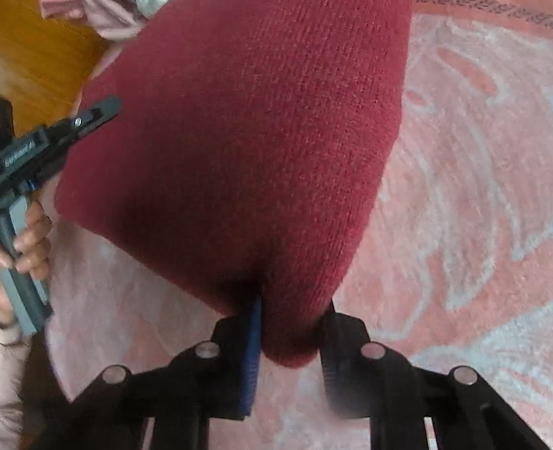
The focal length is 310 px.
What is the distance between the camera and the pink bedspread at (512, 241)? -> about 3.9 inches
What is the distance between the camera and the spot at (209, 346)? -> about 3.1 inches
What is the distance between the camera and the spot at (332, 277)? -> about 3.9 inches
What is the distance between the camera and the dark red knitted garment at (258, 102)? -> about 4.2 inches
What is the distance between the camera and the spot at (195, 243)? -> about 5.0 inches
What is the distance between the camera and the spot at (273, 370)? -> about 5.9 inches
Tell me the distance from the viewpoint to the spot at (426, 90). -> about 5.4 inches
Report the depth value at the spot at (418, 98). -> about 5.4 inches
